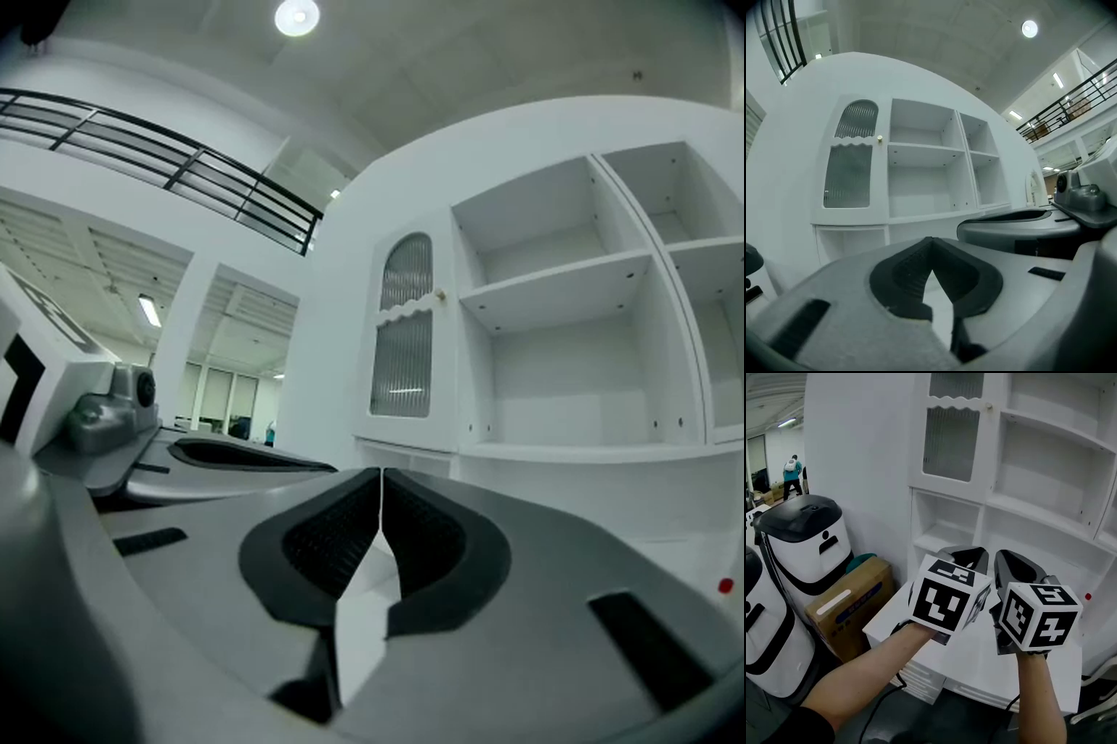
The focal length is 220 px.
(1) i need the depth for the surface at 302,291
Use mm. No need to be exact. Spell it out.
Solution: one thousand nine hundred twenty-three millimetres
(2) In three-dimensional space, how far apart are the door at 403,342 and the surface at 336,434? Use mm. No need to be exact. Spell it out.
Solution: seven hundred one millimetres
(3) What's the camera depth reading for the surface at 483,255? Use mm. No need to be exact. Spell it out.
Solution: six hundred fifty-three millimetres
